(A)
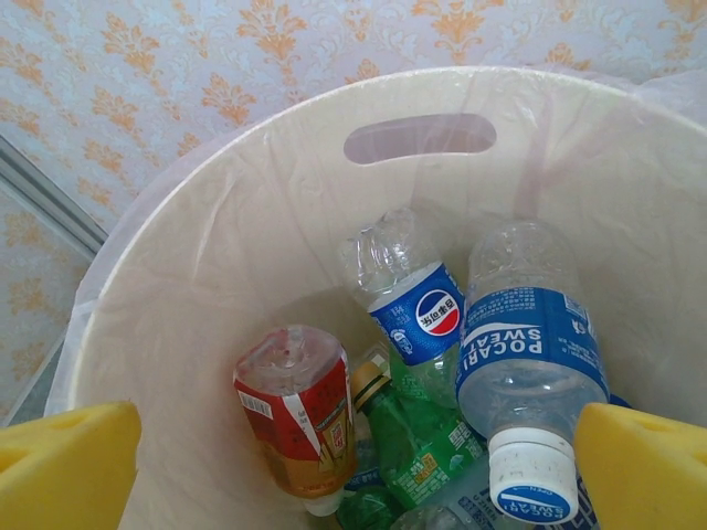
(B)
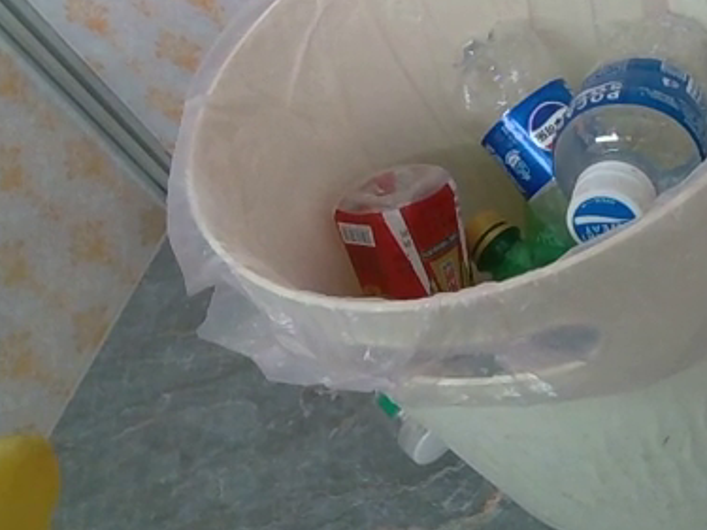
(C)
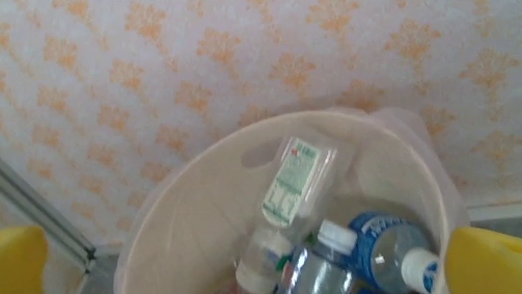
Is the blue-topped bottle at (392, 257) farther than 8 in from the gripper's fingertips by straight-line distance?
Yes
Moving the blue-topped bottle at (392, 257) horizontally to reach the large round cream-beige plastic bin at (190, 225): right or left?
left
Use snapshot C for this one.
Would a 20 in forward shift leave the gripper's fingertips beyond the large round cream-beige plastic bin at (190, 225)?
Yes
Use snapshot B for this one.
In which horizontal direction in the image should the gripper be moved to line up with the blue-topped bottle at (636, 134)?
right
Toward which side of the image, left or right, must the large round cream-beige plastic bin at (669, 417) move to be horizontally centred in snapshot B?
left
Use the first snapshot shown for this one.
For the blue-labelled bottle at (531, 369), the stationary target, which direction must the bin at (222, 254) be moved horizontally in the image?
right
